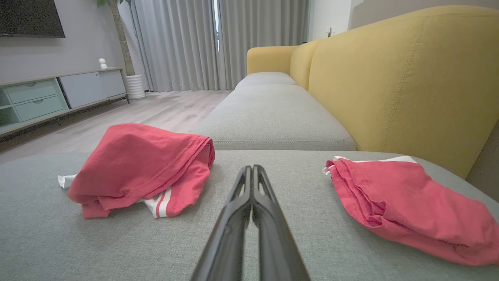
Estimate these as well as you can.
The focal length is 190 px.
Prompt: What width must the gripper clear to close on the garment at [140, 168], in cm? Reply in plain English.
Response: For the garment at [140, 168], the width is 10.9 centimeters.

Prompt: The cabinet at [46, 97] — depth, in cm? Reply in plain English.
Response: The range from the camera to the cabinet at [46, 97] is 166.8 centimeters.

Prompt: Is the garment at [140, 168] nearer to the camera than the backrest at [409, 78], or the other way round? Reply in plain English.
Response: In the depth comparison of the backrest at [409, 78] and the garment at [140, 168], the closer one is the garment.

